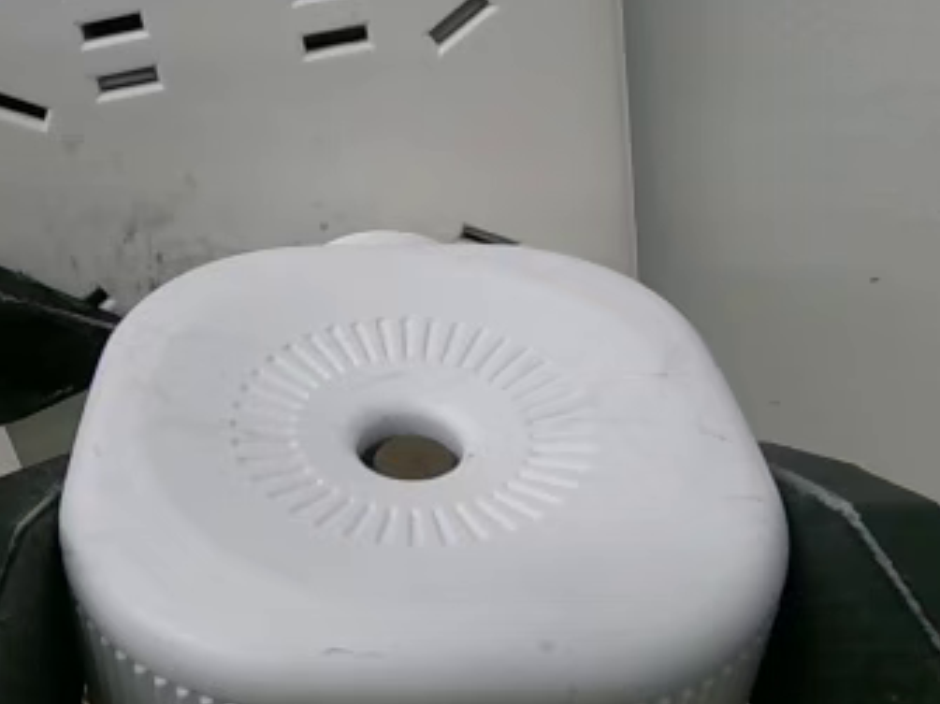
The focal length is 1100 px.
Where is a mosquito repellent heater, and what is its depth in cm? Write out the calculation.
Position in the image: (425, 514)
Edges: (90, 682), (783, 556)
Size in the image = √((783 − 90)² + (682 − 556)²) = 704 px
True size ≈ 5.0 cm
Depth = focal length × true size / size in the image = 1100 × 5.0 / 704 = 7.8 cm
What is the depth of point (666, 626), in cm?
7.1
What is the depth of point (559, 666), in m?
0.07
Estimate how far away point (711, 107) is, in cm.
15.0
